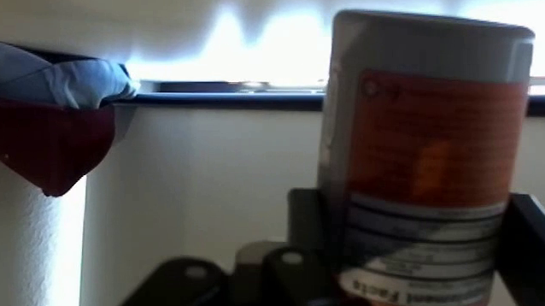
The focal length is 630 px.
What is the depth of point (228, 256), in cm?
74.0
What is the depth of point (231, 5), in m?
0.404
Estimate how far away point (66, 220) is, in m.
0.910
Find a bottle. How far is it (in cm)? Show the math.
Position in the image: (431, 136)
Endpoints: (317, 174), (509, 196)
Apparent span = √((509 - 317)² + (196 - 174)²) = 193 px
True span ≈ 4.7 cm
Depth = focal length · true span / apparent span = 630 · 4.7 / 193 = 15.3 cm
